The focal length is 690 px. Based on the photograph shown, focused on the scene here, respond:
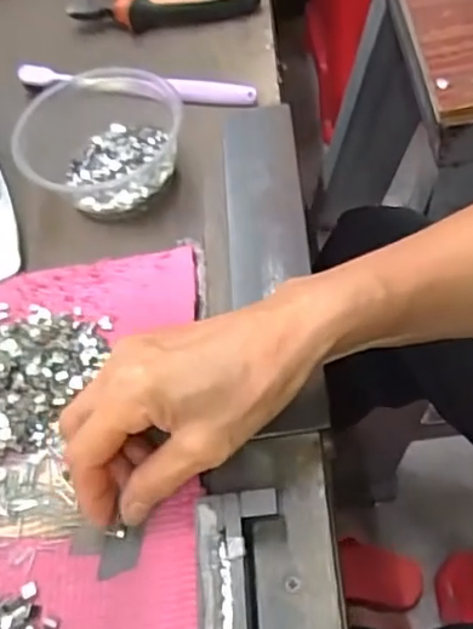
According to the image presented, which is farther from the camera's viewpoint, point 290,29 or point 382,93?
point 290,29

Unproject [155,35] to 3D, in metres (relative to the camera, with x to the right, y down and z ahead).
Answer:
(-0.063, -0.227, 0.561)

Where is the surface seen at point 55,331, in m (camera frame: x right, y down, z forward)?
(-0.102, 0.009, 0.406)

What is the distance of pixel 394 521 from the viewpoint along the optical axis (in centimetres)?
100.8

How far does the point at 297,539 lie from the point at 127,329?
0.506 feet

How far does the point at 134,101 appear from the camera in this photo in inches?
20.21

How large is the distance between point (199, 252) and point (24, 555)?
19.7 cm

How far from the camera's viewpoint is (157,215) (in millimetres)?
460

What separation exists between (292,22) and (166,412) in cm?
152.1

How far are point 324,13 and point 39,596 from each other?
1.264 m

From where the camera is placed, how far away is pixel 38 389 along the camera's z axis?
38.4 centimetres

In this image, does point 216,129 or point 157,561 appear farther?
point 216,129

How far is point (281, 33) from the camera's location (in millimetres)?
1618

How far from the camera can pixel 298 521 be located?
1.142ft

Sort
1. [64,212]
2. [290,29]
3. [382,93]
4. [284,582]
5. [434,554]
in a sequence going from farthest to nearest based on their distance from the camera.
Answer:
[290,29] > [434,554] > [382,93] > [64,212] > [284,582]

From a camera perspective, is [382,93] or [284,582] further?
[382,93]

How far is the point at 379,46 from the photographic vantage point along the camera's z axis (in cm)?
78.2

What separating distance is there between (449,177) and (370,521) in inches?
24.96

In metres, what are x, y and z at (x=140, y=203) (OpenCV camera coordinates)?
(-0.061, -0.073, 0.451)

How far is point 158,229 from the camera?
45.9 centimetres

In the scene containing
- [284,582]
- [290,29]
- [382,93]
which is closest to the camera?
[284,582]

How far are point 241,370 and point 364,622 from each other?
671mm

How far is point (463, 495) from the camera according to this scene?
977 millimetres
